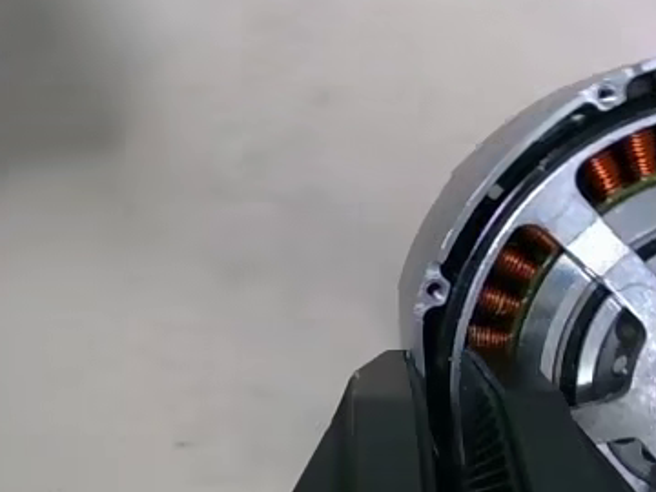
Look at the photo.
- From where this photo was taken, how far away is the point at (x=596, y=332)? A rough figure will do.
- 9 cm
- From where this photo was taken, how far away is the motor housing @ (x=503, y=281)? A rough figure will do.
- 9 cm
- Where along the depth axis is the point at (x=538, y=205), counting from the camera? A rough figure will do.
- 9 cm
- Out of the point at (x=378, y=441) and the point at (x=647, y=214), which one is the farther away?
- the point at (x=647, y=214)
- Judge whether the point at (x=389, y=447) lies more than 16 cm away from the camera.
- no
